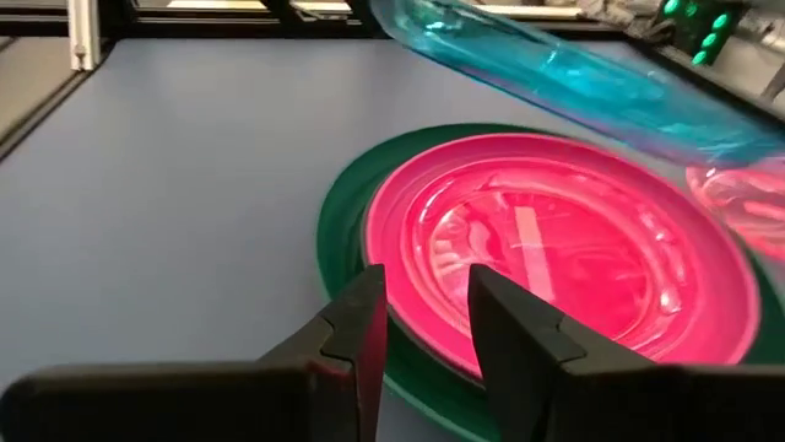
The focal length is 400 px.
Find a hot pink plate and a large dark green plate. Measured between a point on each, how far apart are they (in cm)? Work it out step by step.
Hot pink plate: at (521, 203), depth ≈ 26.0 cm
Large dark green plate: at (448, 399), depth ≈ 15.9 cm
Gap across the image ≈ 10.3 cm
Depth gap = 26.0 - 15.9 = 10.1 cm
Total distance = √(gap across the image² + depth gap²) = √(10.3² + 10.1²) = 14.4 cm
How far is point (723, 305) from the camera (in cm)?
18.4
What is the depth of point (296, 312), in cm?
21.9
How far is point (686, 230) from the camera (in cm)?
22.7
